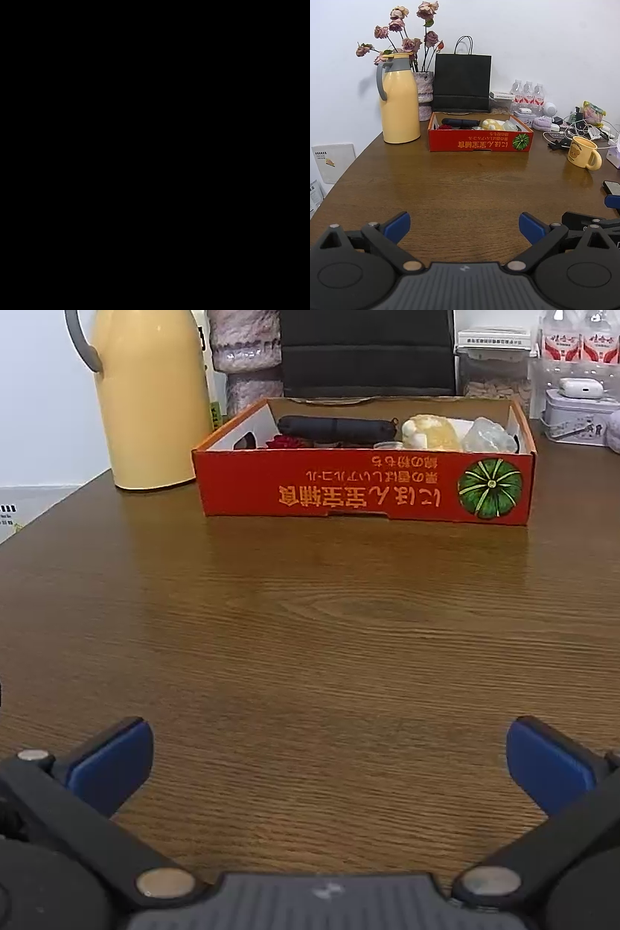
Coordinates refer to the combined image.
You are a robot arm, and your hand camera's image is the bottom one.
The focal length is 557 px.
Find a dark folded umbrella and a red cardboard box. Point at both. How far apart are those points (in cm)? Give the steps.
Dark folded umbrella: pixel (337, 426), depth ≈ 62.8 cm
Red cardboard box: pixel (364, 494), depth ≈ 49.5 cm
Offset across the image ≈ 10.5 cm
Depth offset = 62.8 − 49.5 = 13.3 cm
Straight-line distance = √(offset across the image² + depth offset²) = √(10.5² + 13.3²) = 16.9 cm
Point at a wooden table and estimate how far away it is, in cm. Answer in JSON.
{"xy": [334, 624], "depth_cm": 37.6}
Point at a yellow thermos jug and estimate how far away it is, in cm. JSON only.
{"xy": [144, 364], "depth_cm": 55.2}
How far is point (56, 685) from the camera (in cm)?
33.5
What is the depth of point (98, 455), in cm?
107.5
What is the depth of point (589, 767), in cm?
9.2
